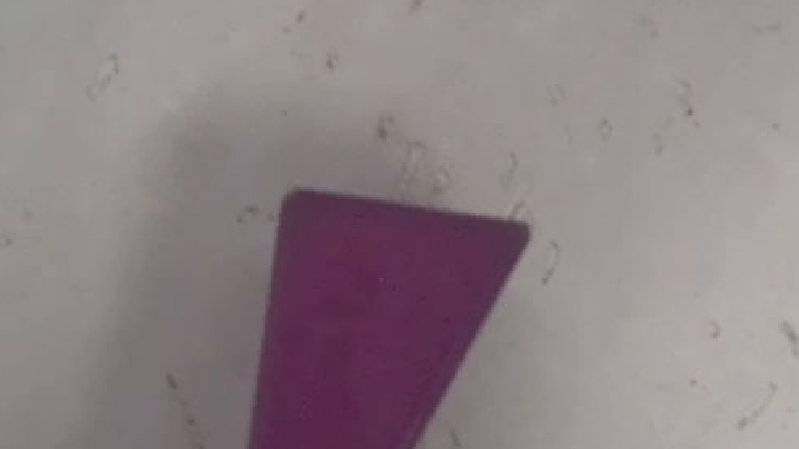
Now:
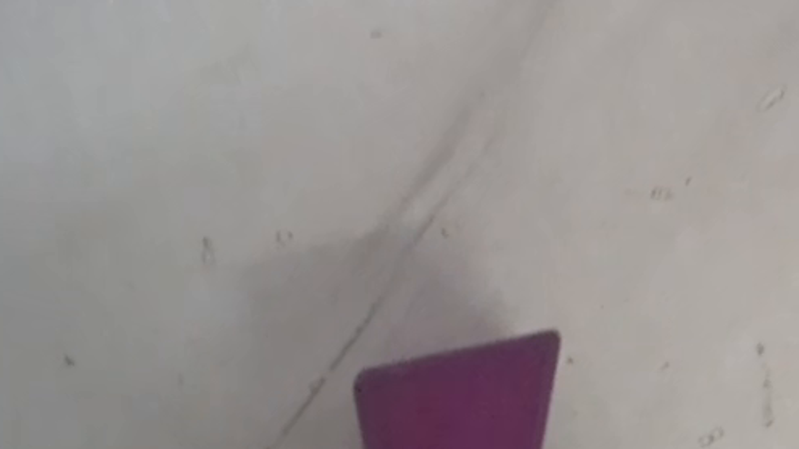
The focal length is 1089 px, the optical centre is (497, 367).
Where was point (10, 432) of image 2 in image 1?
out of view
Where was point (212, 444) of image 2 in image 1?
out of view
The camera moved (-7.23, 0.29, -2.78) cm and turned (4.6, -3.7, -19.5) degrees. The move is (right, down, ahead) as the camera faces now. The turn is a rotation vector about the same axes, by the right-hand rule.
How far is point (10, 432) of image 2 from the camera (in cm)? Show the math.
Same point in image 1: out of view, so can't triangulate
Estimated depth: about 15.3 cm
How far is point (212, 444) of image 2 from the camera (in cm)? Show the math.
Same point in image 1: out of view, so can't triangulate
Estimated depth: about 15.6 cm
